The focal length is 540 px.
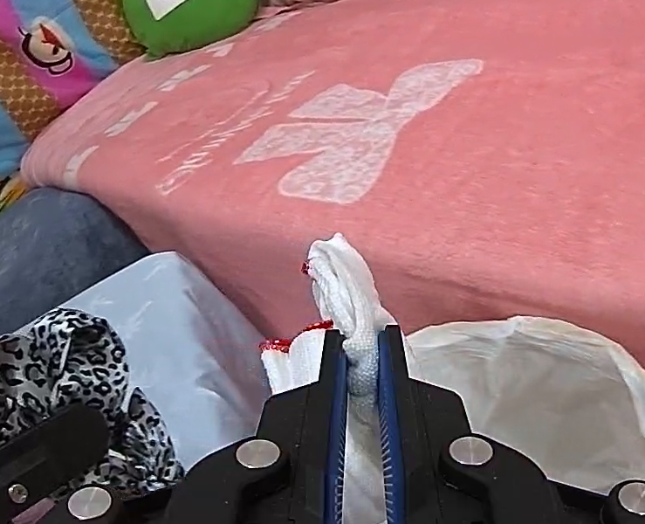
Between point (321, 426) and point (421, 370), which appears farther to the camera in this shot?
point (421, 370)

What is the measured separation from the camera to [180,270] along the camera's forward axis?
1.947 feet

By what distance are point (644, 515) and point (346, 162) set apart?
0.476 metres

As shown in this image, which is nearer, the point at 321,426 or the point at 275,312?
the point at 321,426

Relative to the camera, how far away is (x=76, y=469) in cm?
13.1

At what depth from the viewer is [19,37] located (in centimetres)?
102.5

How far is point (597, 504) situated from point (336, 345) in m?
0.070

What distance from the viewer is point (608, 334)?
0.297m

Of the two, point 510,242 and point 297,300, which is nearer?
point 510,242

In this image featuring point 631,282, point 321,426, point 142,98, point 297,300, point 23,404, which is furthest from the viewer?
point 142,98

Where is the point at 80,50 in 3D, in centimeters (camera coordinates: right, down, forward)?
(-60.4, -50.4, 116.2)

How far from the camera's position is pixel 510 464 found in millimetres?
77

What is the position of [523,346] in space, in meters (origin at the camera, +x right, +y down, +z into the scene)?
(0.128, 0.056, 0.329)

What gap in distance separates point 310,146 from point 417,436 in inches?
20.24

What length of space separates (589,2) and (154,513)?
2.422ft

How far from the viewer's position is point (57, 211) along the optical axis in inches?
36.35

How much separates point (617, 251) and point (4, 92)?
1.226 m

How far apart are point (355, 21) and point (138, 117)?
437 mm

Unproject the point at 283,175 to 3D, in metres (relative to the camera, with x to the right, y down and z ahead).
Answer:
(-0.040, -0.086, 0.539)

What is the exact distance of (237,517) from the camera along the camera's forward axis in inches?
2.73

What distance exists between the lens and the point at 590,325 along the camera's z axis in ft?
0.998

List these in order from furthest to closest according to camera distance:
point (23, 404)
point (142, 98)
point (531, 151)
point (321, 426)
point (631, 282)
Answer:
point (142, 98)
point (531, 151)
point (631, 282)
point (23, 404)
point (321, 426)

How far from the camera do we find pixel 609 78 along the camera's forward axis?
44.7 centimetres
